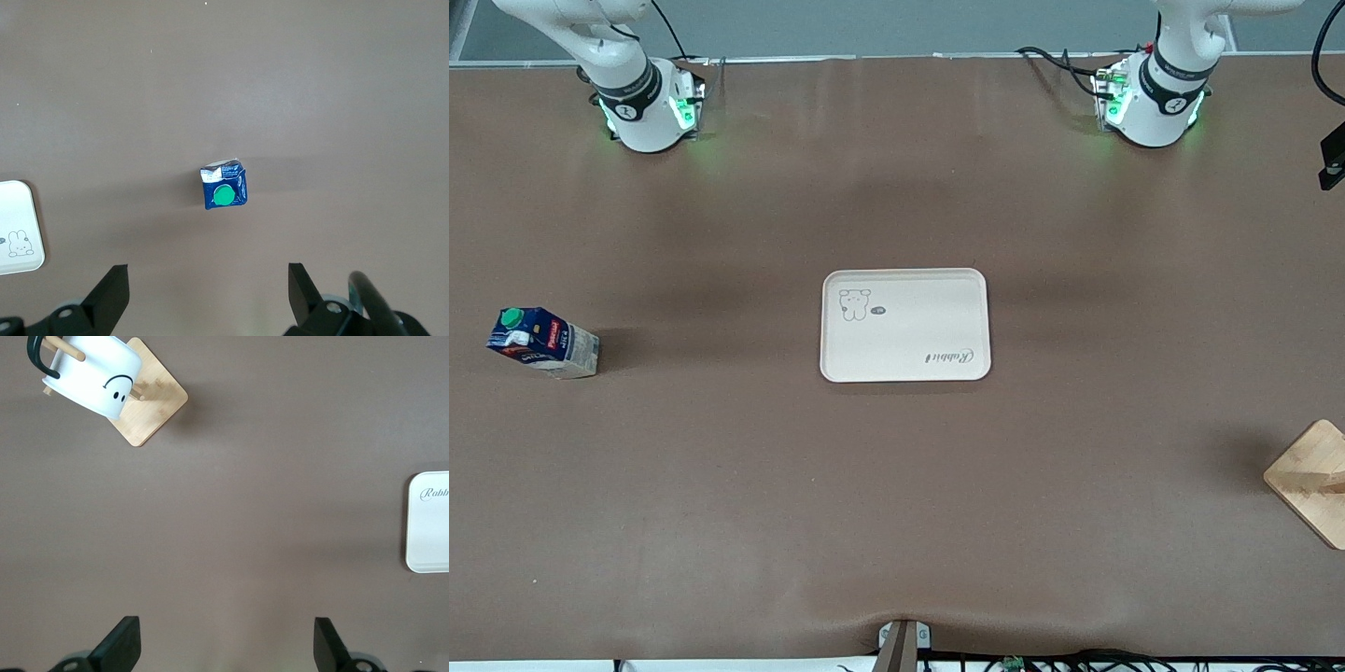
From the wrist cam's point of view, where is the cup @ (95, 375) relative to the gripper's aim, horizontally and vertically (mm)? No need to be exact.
left: 166 mm, then up: 218 mm
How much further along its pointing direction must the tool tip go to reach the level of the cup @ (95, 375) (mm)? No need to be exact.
~198 mm
